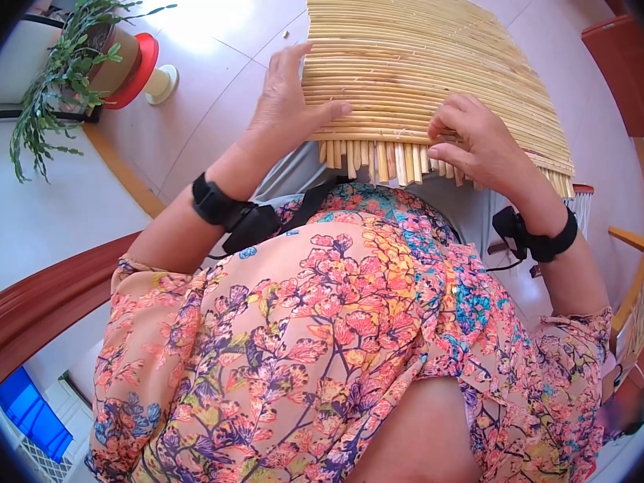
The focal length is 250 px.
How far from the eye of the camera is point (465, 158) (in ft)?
0.648

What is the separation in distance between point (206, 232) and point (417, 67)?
32.6 centimetres

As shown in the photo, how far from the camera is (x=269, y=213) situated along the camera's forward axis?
0.249 metres

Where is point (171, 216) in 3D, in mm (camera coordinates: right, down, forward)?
(-158, -26, 224)

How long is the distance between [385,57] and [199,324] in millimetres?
352

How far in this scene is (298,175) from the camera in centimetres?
34.0

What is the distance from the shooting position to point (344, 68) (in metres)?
0.251

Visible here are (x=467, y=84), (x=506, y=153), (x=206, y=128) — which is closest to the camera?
(x=506, y=153)

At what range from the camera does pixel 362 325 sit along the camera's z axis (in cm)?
13.7

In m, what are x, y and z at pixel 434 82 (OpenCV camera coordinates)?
(0.143, -0.204, 0.245)

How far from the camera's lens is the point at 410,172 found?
257 mm

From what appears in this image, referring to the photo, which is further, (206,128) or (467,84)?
(206,128)

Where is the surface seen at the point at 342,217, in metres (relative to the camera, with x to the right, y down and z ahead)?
(0.020, -0.024, 0.246)

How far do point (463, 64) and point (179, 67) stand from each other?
51.50 inches

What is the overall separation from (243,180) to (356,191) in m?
0.146

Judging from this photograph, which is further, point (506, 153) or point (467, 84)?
point (467, 84)

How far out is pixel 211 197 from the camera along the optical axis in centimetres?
22.1

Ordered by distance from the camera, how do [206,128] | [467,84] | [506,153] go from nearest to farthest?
1. [506,153]
2. [467,84]
3. [206,128]

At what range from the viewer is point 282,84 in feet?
0.654

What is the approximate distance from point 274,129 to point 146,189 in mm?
892

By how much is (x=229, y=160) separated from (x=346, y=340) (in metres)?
0.189

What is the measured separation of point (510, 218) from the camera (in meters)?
0.225
